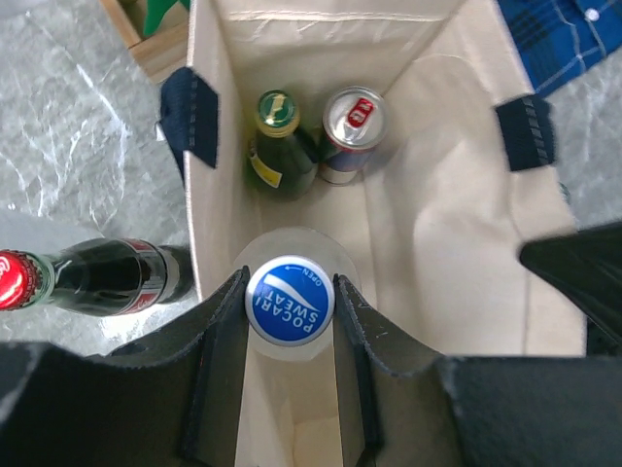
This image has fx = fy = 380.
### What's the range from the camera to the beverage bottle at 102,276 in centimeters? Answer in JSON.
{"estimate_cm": 23.3}

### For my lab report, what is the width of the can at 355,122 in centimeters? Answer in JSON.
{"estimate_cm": 4.7}

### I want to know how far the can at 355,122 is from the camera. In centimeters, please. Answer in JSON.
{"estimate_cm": 29.8}

